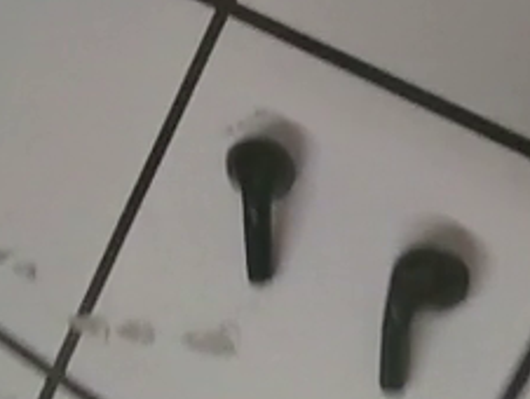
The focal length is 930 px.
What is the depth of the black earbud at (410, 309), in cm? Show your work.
True size ≈ 2.5 cm
Endpoints: (381, 353), (449, 252)
Apparent size = √((449 − 381)² + (353 − 252)²) = 122 px
Depth = focal length × true size ÷ apparent size = 930 × 2.5 ÷ 122 = 19.1 cm
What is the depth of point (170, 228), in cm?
22.1
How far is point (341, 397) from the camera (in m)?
0.20
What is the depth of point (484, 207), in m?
0.20
